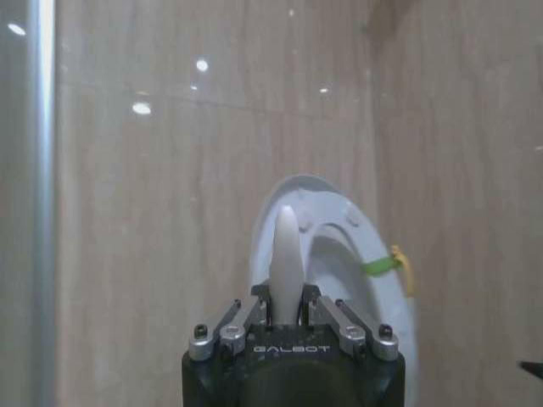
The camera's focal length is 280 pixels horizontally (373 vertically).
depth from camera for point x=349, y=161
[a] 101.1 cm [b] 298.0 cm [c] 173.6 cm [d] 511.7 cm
[a]
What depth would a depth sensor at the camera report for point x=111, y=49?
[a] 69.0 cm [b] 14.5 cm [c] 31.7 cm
[a]
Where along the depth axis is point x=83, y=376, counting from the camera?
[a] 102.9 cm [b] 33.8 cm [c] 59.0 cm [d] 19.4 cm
[c]
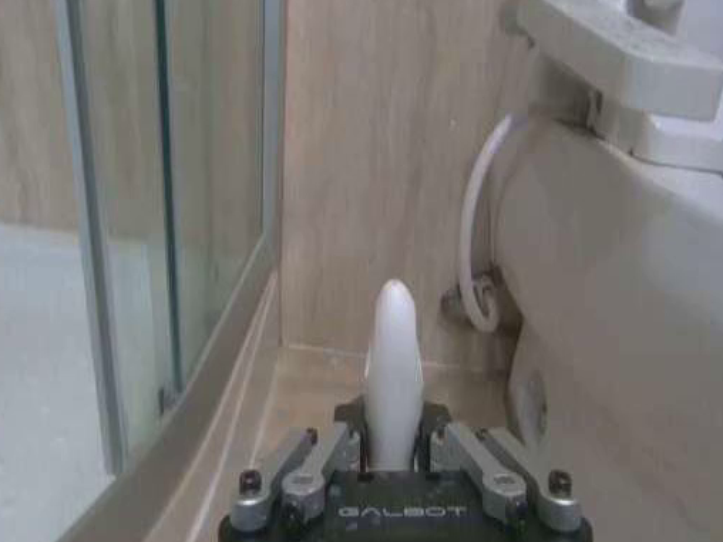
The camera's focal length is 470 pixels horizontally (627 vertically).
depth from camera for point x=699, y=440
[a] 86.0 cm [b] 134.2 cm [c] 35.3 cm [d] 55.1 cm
[c]
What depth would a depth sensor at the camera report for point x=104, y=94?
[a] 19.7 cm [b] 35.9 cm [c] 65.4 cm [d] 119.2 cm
[b]
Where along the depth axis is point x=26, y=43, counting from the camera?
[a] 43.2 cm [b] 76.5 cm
[b]
